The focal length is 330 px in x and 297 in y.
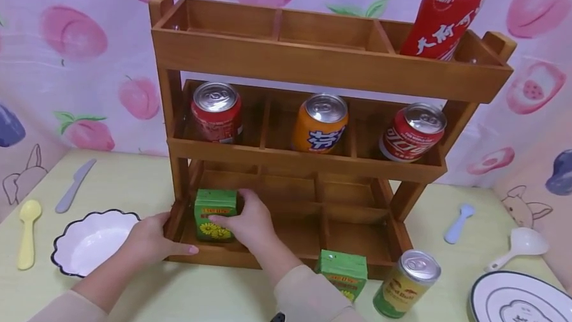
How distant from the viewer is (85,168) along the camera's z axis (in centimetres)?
70.0

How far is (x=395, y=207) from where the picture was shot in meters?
0.627

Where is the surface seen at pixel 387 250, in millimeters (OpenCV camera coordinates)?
(182, 179, 599)

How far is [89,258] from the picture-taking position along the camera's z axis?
1.754 feet

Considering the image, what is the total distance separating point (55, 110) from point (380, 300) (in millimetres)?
713

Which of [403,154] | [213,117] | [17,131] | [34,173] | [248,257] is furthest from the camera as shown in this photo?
[34,173]

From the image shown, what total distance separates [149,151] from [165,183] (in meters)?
0.106

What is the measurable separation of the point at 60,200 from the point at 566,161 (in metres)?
0.939

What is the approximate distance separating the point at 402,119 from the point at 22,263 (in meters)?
0.613

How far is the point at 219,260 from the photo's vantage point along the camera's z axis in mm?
510

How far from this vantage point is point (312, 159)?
1.513 feet

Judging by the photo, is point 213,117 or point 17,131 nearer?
point 213,117

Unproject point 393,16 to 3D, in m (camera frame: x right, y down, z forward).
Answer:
(0.173, -0.260, 0.550)

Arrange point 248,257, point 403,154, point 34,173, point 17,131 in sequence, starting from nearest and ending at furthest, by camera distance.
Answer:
point 403,154
point 248,257
point 17,131
point 34,173

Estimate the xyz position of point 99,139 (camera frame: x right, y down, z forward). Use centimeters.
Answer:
(-42.1, -5.3, 72.5)

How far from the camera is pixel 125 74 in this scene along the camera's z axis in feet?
2.043

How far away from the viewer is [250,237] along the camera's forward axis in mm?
456

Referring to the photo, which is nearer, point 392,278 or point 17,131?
point 392,278

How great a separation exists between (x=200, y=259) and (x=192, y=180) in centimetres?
18.8

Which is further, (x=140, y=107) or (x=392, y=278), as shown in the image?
(x=140, y=107)

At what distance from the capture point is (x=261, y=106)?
506 mm

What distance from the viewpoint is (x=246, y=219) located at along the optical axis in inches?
18.54

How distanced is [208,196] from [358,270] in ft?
0.845
